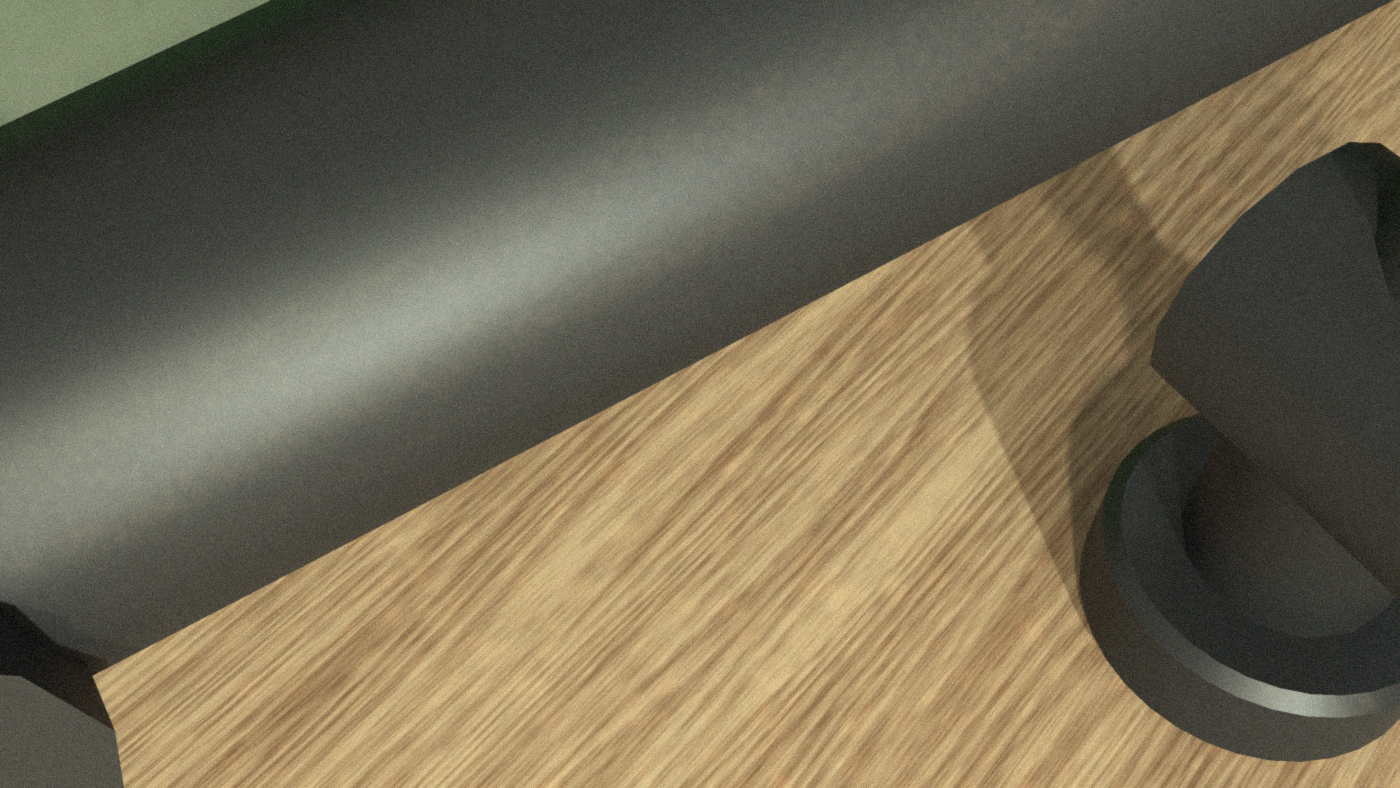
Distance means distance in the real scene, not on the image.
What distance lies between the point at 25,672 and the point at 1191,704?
0.304m

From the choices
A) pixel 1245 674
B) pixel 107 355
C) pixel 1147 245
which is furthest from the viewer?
pixel 1147 245

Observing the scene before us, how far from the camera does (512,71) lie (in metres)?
0.130

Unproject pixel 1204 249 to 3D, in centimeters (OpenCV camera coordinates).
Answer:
(17.5, -5.0, 48.2)

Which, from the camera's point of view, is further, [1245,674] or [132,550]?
[1245,674]

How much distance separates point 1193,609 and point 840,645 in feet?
0.307

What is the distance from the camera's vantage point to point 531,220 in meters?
0.131

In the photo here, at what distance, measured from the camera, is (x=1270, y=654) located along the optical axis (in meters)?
0.348

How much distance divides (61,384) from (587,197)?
0.050 metres

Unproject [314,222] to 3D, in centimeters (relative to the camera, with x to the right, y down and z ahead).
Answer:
(-3.5, -1.6, 12.7)

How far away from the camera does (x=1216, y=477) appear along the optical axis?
0.346 metres

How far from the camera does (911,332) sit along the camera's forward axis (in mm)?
457

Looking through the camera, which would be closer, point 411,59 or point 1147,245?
point 411,59

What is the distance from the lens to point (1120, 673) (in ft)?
1.235

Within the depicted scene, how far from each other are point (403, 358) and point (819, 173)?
4.5cm

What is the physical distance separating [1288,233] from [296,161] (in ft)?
0.767

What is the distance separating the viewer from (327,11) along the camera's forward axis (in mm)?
135

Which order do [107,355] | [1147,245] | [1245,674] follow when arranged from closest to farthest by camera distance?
1. [107,355]
2. [1245,674]
3. [1147,245]

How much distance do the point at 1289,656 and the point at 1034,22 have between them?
0.259m

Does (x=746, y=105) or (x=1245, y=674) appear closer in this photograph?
(x=746, y=105)

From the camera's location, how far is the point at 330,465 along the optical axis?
0.136 metres

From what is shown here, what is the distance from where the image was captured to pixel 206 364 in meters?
0.127

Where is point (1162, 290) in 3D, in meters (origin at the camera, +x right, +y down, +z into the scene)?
(0.156, -0.035, 0.470)
